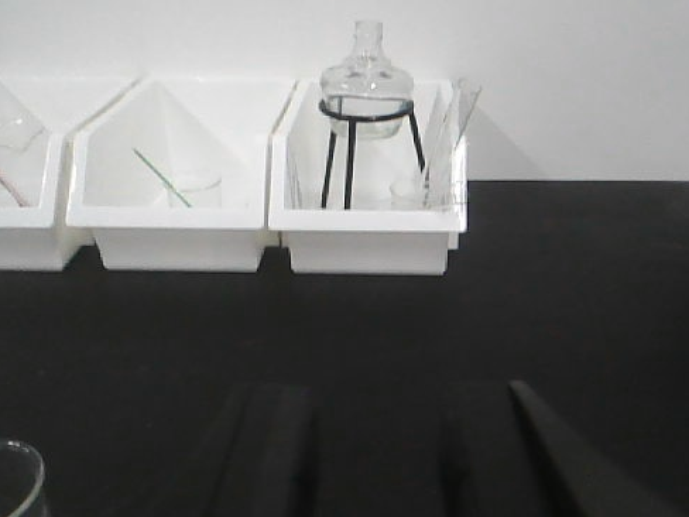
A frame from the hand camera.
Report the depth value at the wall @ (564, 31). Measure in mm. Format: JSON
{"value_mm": 715}
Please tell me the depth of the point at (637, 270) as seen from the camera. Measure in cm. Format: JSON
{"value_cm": 61.1}
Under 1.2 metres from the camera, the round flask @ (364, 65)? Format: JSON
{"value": true}
